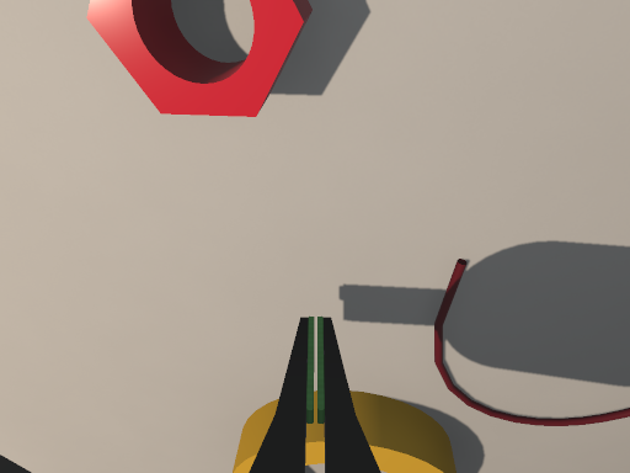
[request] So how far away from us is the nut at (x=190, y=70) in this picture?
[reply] Approx. 9.1 cm.
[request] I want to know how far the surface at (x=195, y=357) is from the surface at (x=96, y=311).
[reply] Approx. 4.6 cm.
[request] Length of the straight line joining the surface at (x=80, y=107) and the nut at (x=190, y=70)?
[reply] Approx. 4.4 cm.
